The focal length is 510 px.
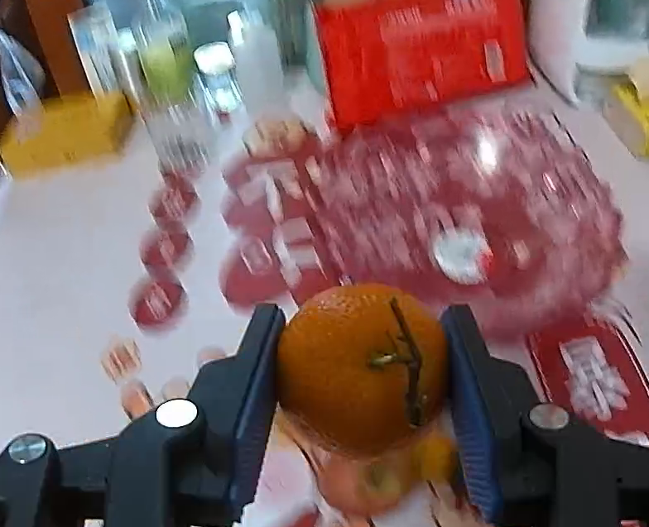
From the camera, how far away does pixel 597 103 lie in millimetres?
589

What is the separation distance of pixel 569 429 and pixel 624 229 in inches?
18.99

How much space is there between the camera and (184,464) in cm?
7.4

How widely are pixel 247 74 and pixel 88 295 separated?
13.33 inches

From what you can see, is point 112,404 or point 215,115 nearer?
point 112,404

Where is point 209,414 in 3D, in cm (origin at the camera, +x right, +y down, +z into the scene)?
(-1.9, 2.6, 8.3)

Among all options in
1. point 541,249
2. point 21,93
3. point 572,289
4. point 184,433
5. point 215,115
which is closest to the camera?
point 184,433

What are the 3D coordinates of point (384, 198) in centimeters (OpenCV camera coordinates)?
(5.9, -6.4, 49.9)

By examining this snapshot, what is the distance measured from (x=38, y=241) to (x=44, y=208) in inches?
2.32

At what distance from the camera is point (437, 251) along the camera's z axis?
0.47 m

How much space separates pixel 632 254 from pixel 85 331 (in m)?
0.54

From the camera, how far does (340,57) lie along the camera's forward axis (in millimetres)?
542

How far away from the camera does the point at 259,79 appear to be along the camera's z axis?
2.037 feet

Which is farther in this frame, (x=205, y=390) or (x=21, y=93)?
(x=21, y=93)

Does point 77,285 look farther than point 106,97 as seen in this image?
No

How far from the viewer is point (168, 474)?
68 millimetres

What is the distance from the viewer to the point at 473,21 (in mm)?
553

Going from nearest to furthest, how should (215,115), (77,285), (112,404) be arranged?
(112,404) → (77,285) → (215,115)

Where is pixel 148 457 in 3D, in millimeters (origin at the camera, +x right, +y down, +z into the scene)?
(-26, 30, 70)

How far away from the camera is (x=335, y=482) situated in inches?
11.94

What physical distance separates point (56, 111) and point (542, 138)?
634 mm

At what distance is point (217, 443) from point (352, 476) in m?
0.25

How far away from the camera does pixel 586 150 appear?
549 millimetres
